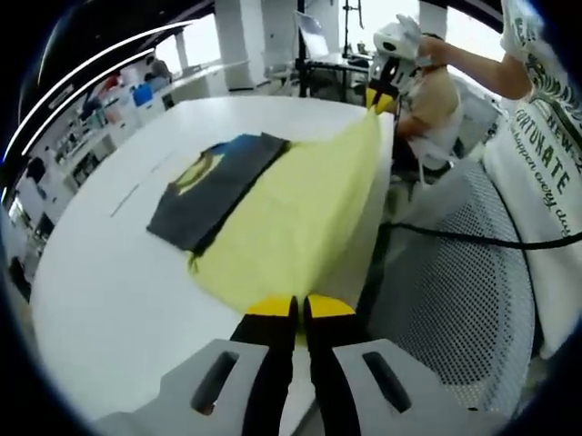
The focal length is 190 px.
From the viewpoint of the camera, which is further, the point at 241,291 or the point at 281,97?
the point at 281,97

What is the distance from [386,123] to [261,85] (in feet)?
13.272

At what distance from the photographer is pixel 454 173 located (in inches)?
7.13

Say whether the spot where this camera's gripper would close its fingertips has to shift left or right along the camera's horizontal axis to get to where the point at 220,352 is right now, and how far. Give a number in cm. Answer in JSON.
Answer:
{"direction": "left", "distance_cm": 2.4}

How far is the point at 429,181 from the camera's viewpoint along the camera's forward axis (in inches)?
35.84

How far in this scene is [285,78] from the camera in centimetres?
269.7

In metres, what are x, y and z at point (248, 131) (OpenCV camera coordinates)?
(-0.141, -0.232, 0.494)

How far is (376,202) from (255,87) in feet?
13.683

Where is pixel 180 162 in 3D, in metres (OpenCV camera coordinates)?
(-0.312, -0.137, 0.428)

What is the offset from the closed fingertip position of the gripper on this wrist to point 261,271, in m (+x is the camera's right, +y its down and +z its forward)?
(-0.045, 0.022, 0.110)

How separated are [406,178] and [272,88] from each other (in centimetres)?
324.6

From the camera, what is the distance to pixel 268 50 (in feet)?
10.367

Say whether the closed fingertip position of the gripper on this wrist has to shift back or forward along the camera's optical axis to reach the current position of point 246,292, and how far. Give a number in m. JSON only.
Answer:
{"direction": "forward", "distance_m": 0.095}

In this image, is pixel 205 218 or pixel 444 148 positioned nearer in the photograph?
pixel 205 218

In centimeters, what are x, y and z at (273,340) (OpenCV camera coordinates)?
(-1.1, 5.2, 6.7)

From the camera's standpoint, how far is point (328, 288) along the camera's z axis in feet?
0.735

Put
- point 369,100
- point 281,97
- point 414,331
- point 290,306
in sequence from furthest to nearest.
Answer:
point 281,97 → point 369,100 → point 414,331 → point 290,306

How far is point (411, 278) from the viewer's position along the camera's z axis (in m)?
0.177

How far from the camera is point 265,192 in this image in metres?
0.319

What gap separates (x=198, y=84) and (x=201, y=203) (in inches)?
120.93

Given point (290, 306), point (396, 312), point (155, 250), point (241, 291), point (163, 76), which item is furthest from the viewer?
point (163, 76)

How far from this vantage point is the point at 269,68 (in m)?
2.614

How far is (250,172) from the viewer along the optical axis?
357mm

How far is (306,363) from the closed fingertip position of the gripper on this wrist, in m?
0.124

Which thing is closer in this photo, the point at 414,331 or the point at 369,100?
the point at 414,331

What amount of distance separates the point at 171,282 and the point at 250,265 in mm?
132

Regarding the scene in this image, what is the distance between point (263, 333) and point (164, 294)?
0.243 meters
